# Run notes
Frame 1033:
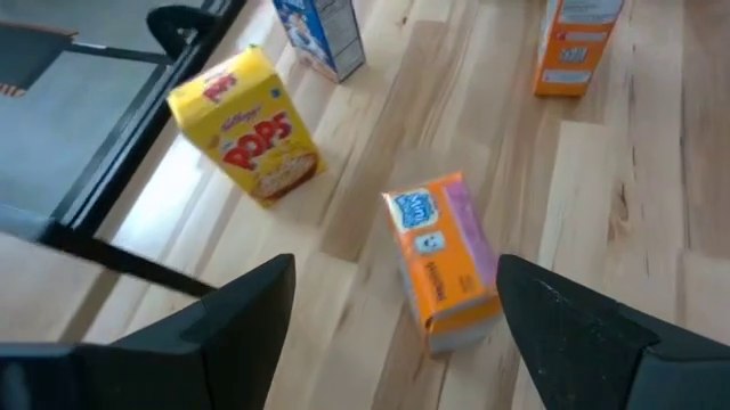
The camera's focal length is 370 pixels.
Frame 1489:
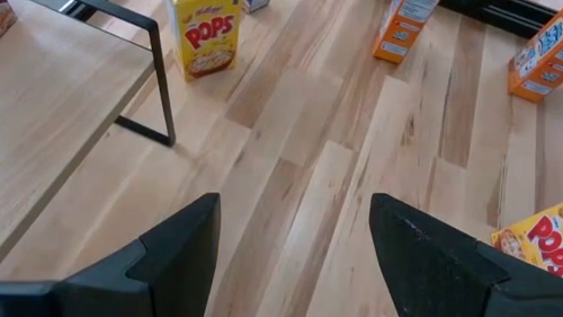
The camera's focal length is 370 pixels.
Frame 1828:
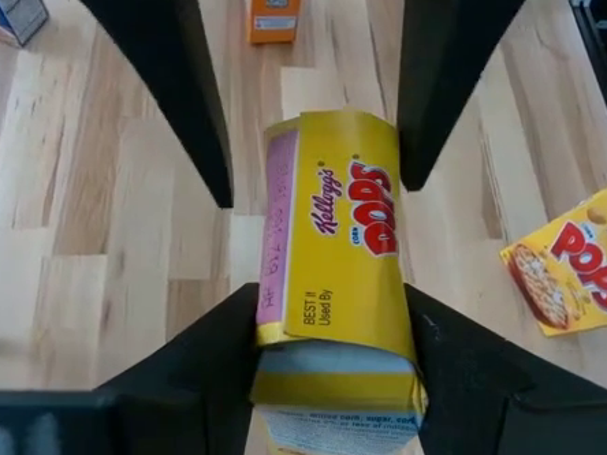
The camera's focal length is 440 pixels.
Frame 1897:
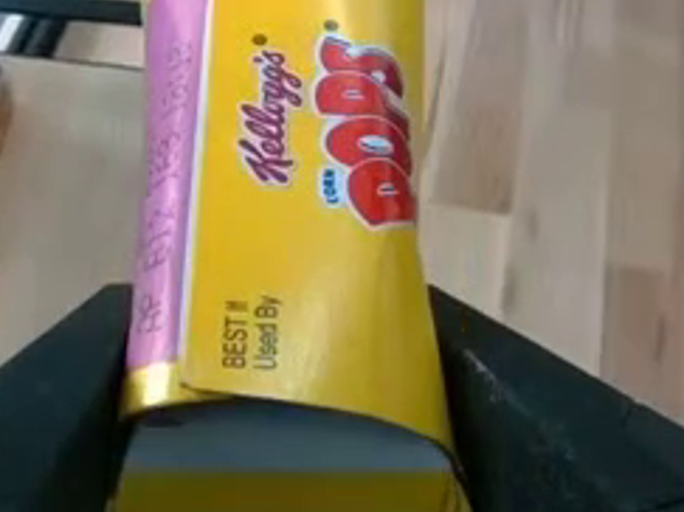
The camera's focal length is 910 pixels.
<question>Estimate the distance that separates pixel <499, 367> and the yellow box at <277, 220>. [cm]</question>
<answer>2.4</answer>
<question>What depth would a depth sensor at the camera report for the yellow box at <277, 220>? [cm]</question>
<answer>8.8</answer>
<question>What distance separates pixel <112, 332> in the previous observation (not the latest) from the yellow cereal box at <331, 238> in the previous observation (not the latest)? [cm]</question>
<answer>25.9</answer>
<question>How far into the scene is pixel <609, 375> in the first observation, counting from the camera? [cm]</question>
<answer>6.4</answer>
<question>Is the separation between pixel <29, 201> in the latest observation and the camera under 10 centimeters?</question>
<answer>no</answer>
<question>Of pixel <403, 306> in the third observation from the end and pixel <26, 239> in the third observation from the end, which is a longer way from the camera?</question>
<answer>pixel <26, 239> in the third observation from the end</answer>
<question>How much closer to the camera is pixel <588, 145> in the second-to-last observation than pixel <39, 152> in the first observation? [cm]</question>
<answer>138.1</answer>
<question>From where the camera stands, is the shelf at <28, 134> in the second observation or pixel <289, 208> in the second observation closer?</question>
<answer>shelf at <28, 134> in the second observation</answer>
